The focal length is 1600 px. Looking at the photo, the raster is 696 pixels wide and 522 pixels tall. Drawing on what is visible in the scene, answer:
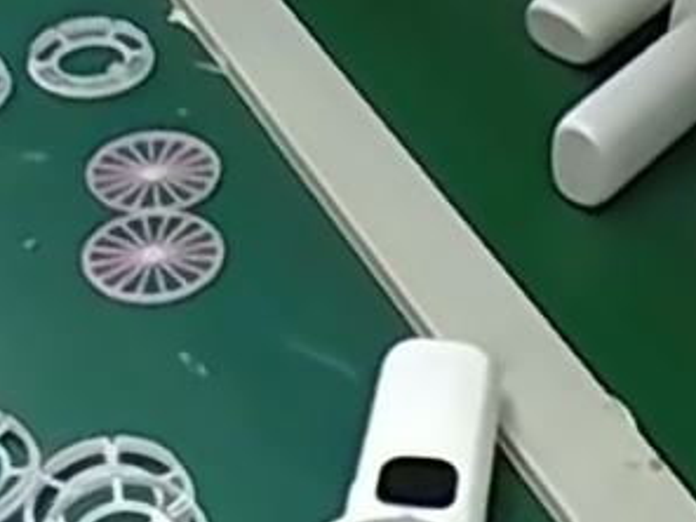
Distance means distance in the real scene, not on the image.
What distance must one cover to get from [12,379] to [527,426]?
183mm

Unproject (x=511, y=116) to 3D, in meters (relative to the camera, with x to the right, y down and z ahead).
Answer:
(0.074, -0.065, 0.726)

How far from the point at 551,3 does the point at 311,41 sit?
4.62 inches

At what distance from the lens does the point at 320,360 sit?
22.02 inches

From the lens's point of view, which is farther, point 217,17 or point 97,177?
point 217,17

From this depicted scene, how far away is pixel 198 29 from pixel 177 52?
26 mm

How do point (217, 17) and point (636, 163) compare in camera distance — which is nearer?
point (636, 163)

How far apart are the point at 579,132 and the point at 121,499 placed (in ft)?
0.761

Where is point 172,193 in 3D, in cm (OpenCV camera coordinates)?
(-6.8, -2.6, 63.1)

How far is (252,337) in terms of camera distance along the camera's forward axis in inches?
22.57

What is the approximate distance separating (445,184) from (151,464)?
22.5cm

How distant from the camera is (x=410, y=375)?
51.6 cm

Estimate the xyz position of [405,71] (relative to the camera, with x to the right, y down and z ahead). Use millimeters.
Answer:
(27, -87, 747)

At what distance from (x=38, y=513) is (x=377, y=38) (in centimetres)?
33.9

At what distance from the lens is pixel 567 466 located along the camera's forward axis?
0.519 metres

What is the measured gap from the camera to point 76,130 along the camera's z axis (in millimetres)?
676

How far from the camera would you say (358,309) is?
0.565m

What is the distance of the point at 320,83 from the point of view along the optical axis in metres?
0.731

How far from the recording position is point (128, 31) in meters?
0.717

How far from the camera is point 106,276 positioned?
0.594 meters
